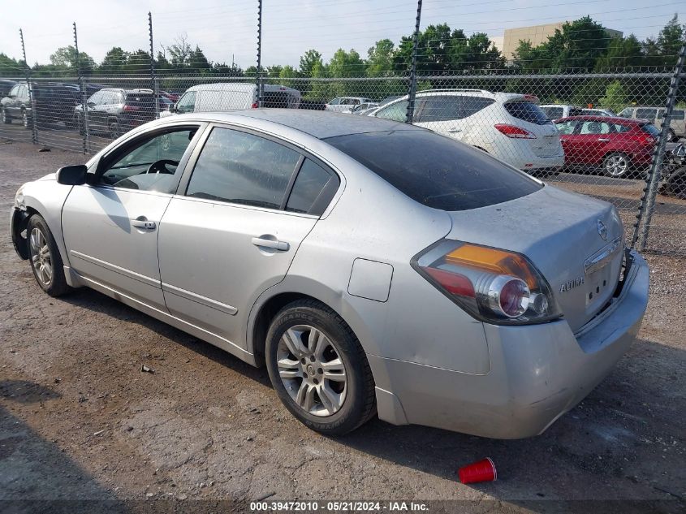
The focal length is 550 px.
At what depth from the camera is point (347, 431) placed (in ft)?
8.92

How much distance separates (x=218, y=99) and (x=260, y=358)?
9.29m

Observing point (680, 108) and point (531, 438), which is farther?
point (680, 108)

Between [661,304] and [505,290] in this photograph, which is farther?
[661,304]

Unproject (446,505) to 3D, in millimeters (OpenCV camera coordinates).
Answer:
(442, 1066, 2379)

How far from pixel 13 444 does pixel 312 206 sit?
1.88m

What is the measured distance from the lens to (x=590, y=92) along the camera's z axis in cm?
1938

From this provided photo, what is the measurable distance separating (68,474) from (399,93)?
10076mm

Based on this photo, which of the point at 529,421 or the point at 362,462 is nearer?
the point at 529,421

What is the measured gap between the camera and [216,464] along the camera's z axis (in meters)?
2.61

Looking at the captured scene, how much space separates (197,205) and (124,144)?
44.3 inches

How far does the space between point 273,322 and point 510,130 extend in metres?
7.65

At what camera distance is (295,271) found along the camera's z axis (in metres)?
2.67

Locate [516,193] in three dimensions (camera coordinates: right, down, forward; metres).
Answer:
(0.94, -0.34, 3.00)

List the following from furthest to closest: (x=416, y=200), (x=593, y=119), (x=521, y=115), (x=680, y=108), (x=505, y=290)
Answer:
(x=680, y=108) → (x=593, y=119) → (x=521, y=115) → (x=416, y=200) → (x=505, y=290)

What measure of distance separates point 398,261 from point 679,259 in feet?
16.5

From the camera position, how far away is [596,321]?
263 centimetres

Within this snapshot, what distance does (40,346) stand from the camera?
3771 mm

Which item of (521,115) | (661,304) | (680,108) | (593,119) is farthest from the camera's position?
(680,108)

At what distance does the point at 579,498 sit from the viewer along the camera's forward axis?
2.43 meters

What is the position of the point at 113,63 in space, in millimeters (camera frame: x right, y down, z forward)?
(-7302, -6141, 17625)

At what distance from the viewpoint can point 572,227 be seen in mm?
2555

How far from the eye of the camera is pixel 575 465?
8.74 feet
